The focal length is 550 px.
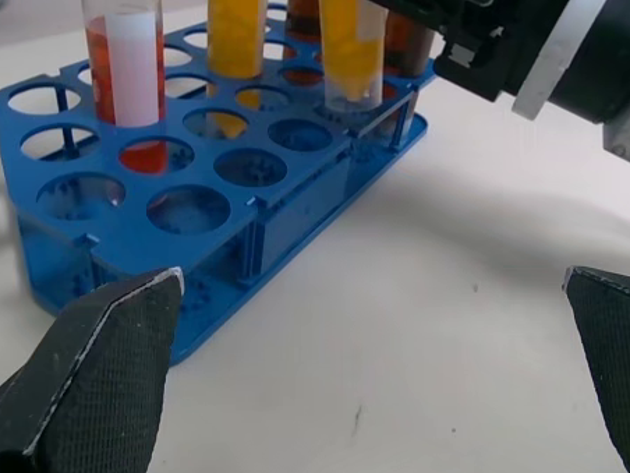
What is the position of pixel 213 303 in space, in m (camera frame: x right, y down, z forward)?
(-0.038, 0.025, 0.208)

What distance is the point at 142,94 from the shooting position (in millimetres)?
216

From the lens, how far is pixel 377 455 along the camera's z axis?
171 mm

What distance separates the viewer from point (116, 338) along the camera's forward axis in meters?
0.074

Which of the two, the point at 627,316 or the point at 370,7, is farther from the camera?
the point at 370,7

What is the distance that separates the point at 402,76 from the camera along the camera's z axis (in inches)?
11.96

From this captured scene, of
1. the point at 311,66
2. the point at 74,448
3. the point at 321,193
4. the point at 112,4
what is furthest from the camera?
the point at 311,66

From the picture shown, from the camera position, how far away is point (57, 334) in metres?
0.070

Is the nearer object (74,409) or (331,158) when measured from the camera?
(74,409)

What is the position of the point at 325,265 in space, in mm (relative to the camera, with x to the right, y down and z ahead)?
(5, 13, 241)

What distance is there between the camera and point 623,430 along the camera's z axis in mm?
83

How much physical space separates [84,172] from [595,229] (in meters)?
0.249

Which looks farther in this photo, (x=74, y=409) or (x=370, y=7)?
(x=370, y=7)

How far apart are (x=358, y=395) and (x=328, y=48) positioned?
0.474 ft

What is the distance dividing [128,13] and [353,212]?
13.4 cm

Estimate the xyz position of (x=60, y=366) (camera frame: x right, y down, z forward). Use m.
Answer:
(-0.029, 0.015, 0.064)

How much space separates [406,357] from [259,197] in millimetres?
80

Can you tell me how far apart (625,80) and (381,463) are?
0.150m

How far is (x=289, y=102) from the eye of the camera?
0.867 feet

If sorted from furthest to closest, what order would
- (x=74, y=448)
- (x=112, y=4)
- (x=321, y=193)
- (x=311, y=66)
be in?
(x=311, y=66) > (x=321, y=193) > (x=112, y=4) > (x=74, y=448)

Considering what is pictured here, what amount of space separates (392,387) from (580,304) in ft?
0.349

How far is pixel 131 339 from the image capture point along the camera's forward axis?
7.8 centimetres

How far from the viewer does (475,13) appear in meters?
0.187
